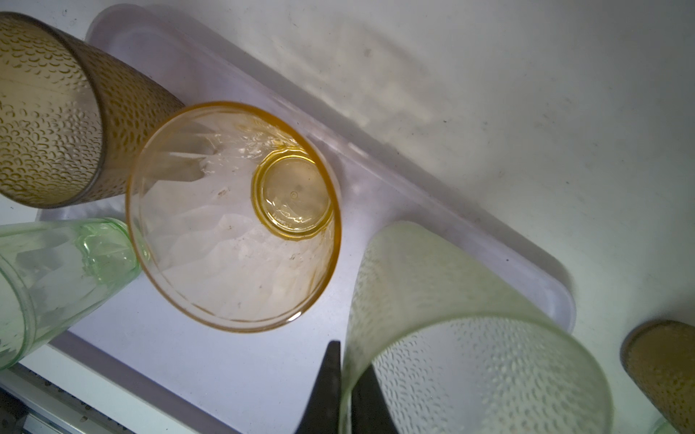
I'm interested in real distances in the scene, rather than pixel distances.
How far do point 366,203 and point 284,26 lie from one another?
12.2 cm

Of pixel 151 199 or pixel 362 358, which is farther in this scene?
pixel 151 199

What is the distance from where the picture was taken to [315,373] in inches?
8.19

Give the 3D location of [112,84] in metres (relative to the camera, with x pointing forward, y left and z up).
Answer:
(0.104, 0.100, 0.051)

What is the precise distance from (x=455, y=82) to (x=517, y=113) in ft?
0.14

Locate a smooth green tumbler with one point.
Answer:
[49, 285]

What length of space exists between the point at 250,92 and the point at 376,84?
0.08 m

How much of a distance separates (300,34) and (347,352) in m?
0.17

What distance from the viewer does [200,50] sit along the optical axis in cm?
16.1

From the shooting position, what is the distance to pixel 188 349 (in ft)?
0.70

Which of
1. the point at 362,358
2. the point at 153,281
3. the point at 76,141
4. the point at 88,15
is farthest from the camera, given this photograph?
the point at 88,15

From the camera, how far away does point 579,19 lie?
5.75 inches

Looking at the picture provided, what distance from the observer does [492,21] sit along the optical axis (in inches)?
5.88

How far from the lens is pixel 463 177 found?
6.65 inches

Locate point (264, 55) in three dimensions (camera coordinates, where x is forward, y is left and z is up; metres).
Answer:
(0.163, 0.055, 0.099)

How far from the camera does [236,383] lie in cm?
21.6

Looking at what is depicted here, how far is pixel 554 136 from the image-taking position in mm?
159

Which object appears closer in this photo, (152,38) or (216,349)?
(152,38)
